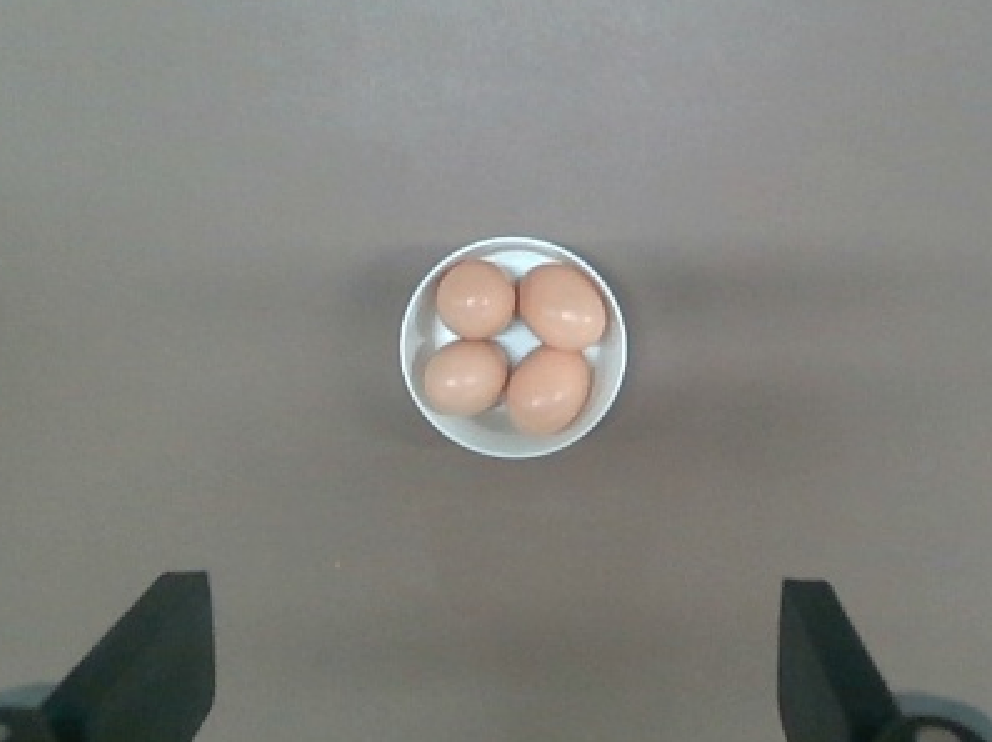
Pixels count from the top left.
Of the tan egg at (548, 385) and the bowl at (488, 433), the more compact one in real life is the tan egg.
The position of the bowl at (488, 433), relative to the tan egg at (548, 385) in the camera's left/right, up/down and forward/back directions, is 3.2 cm to the left, 2.7 cm down and 1.0 cm forward.
